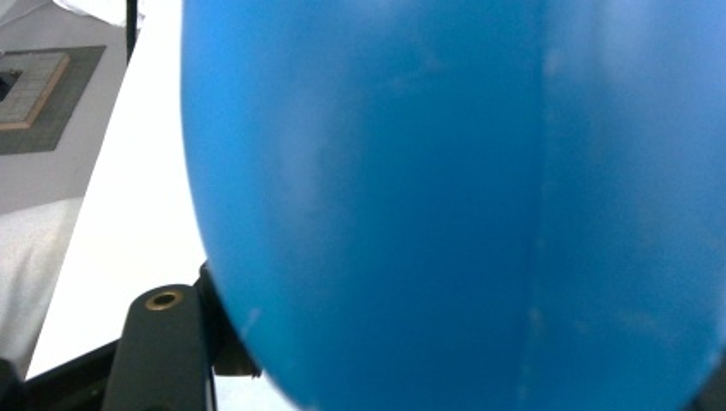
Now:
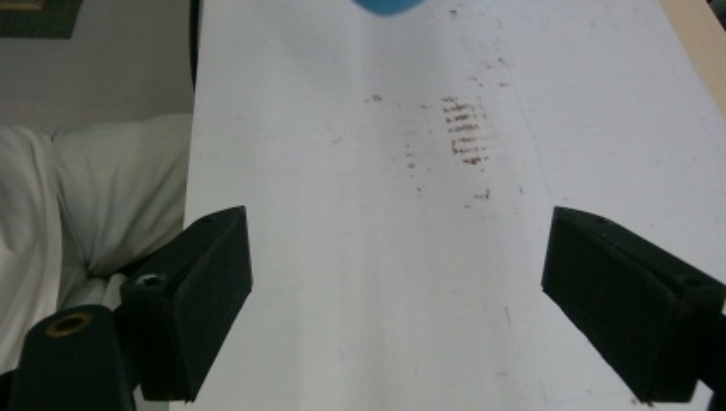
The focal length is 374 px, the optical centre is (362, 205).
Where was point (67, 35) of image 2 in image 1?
[52, 147]
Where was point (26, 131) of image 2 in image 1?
out of view
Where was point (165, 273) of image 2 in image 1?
on the gripper
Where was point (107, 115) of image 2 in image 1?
hidden
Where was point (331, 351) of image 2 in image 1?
out of view
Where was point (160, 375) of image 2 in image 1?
on the gripper
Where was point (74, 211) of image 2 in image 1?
out of view
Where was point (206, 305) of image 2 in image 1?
on the gripper
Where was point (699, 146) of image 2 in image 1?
out of view
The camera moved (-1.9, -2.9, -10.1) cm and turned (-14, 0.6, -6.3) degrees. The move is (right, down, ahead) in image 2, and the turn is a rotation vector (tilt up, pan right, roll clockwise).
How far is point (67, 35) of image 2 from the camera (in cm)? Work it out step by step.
Same point in image 1: (52, 147)
Lens distortion: small
Without the rotation = (52, 147) rotated by (14, -0.6, 6.3) degrees = (33, 8)
Parallax in x = 33 - 67 = -34 px
Pixels from centre = 33 - 362 = -329 px
Depth = (focal length · move right - pixels from centre · move ahead) / parallax = (374 · (-1.9) - (-329) · (-10.1)) / (-34) = (-710.6 - 3322.9) / (-34) = -4033.5 / (-34) = 118.6 cm
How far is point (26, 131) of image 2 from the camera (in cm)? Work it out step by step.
Same point in image 1: out of view, so can't triangulate
Estimated depth ≈ 42.1 cm
